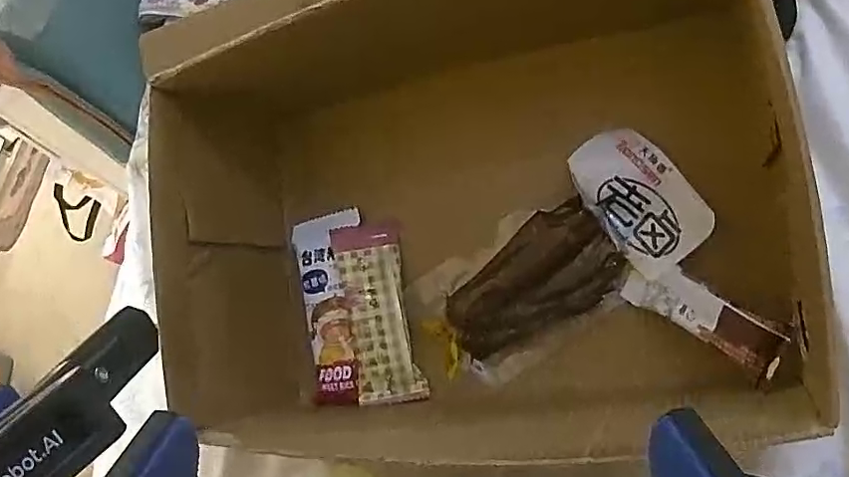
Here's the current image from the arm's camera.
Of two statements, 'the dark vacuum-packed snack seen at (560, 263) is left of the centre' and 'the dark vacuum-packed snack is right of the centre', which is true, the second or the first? the second
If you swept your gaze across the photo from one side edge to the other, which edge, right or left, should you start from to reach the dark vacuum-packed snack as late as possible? left
